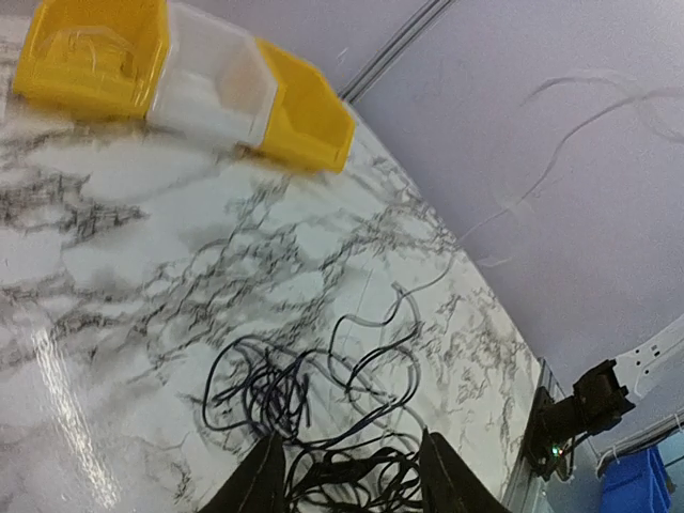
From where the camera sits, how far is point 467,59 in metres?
0.65

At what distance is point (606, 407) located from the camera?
1.197 feet

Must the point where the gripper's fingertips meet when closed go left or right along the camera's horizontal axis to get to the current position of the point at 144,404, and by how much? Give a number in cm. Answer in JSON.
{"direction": "left", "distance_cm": 11.0}

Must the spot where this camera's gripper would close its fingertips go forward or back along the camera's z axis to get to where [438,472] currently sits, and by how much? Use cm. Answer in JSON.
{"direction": "back", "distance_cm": 2.2}

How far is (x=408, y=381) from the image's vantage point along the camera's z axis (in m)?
0.32

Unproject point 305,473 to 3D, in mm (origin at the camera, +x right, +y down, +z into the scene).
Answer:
(-26, 127, 191)

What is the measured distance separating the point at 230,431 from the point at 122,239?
5.57 inches

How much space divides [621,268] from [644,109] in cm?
30.6

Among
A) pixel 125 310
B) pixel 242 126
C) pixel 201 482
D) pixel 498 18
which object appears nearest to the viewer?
pixel 201 482

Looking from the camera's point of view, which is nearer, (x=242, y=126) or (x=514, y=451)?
(x=242, y=126)

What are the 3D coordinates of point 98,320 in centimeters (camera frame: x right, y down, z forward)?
(-14.2, 3.2, 16.9)

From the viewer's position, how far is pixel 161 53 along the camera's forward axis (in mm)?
240

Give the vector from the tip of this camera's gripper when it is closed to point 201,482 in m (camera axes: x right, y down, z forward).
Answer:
(-0.079, 0.063, 0.063)

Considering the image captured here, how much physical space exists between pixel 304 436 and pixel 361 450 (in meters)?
0.05

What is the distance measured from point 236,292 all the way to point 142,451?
133mm

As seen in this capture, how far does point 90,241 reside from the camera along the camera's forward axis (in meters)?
0.19

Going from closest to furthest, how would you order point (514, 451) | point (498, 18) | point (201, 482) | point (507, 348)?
point (201, 482)
point (514, 451)
point (507, 348)
point (498, 18)

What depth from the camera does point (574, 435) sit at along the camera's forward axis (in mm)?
408

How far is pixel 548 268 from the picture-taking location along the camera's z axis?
2.051 feet

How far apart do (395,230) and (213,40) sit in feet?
1.16

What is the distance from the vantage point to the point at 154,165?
0.27m

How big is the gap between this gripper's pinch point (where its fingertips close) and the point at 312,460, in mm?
132

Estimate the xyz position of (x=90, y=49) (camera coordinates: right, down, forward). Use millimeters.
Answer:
(-283, -234, 277)

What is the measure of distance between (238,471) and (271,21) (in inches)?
24.97

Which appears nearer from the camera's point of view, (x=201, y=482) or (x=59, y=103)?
(x=201, y=482)

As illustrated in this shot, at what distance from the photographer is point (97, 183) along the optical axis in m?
0.22

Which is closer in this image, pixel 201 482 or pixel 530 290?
pixel 201 482
